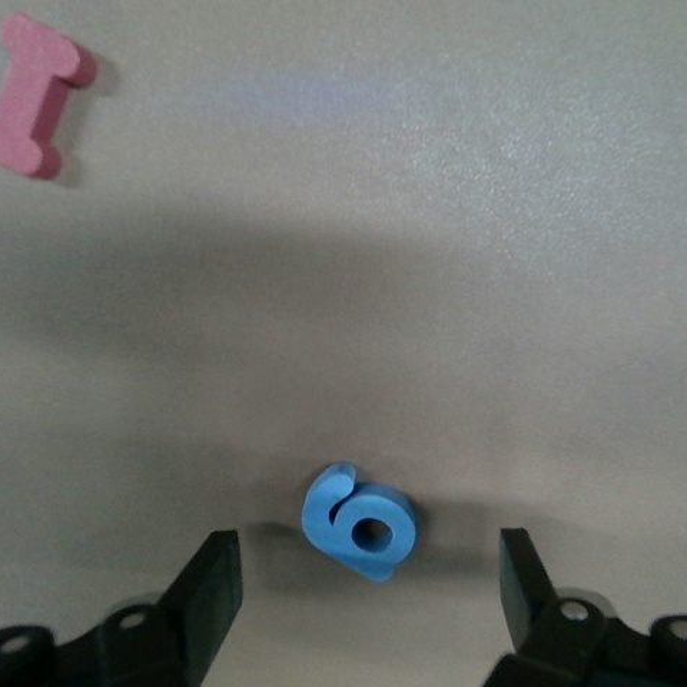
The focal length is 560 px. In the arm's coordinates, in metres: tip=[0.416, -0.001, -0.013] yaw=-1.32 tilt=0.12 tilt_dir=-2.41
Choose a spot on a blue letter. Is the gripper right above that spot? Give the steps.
Blue letter: pixel (362, 525)
Where the gripper would land: (370, 547)
Gap right in the picture ≈ -0.001 m
Gap up in the picture ≈ 0.012 m
Picture right, in the arm's axes = (cos(yaw), sin(yaw)) = (cos(-1.32), sin(-1.32)) = (0.248, -0.969)
Picture up, in the arm's axes = (-sin(yaw), cos(yaw)) = (0.969, 0.248)
Move = gap right × picture right + gap up × picture up = -0.001 × (0.248, -0.969) + 0.012 × (0.969, 0.248) = (0.011, 0.004) m
Goal = tip + move = (0.416, -0.001) + (0.011, 0.004) = (0.427, 0.003) m
Distance to move = √(0.011² + 0.004²) = 0.012 m
Lined up (within 0.02 m)? 0.012 < 0.02, so yes
